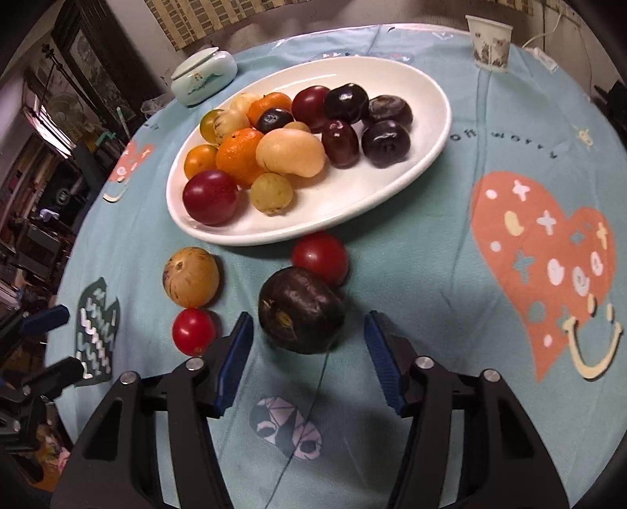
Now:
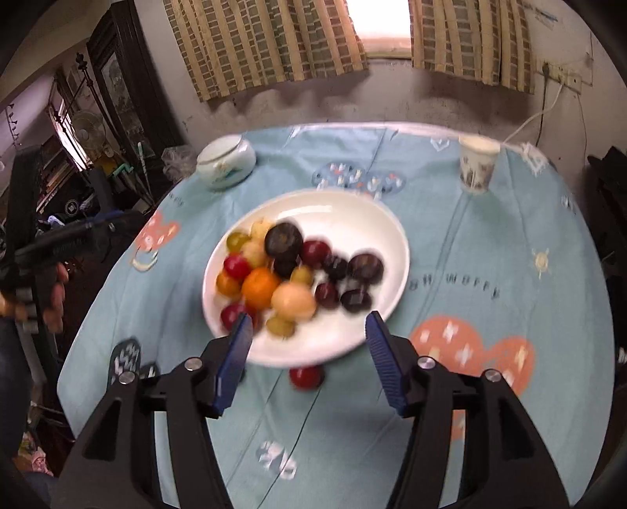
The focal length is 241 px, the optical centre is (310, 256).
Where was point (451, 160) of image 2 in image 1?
[459, 46]
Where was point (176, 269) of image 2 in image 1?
[147, 183]
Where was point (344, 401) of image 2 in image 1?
[394, 300]
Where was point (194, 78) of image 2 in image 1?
[166, 29]
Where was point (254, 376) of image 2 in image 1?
[238, 281]
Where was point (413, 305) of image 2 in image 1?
[463, 157]
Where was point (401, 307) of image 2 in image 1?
[448, 159]
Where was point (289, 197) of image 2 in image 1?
[276, 73]
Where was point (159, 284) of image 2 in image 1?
[128, 207]
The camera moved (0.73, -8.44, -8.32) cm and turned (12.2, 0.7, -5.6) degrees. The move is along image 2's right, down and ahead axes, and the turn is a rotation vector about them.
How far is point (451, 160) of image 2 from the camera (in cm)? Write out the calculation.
Match in image 1: (459, 46)
Lens distortion: too large to triangulate
Estimated depth ~ 36.8 cm
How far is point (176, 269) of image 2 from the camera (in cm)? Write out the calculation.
Match in image 1: (147, 183)
Lens distortion: too large to triangulate
Estimated depth ~ 35.9 cm
